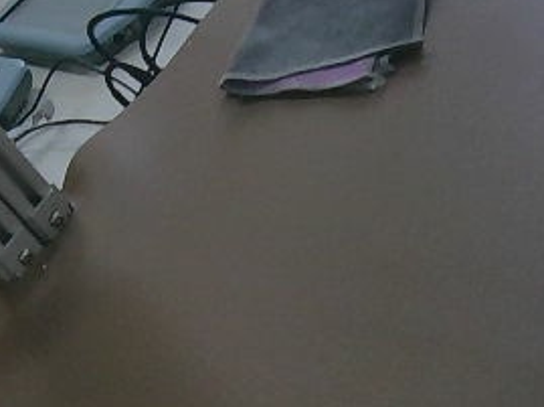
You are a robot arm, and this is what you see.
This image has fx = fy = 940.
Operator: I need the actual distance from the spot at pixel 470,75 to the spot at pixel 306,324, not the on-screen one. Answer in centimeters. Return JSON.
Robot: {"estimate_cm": 14.6}
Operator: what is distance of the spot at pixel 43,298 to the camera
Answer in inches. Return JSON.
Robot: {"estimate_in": 19.6}
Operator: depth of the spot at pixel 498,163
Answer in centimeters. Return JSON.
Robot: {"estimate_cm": 41.7}
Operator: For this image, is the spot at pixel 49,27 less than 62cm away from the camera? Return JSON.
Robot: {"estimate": false}
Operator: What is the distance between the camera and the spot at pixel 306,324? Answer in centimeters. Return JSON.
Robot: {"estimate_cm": 40.9}
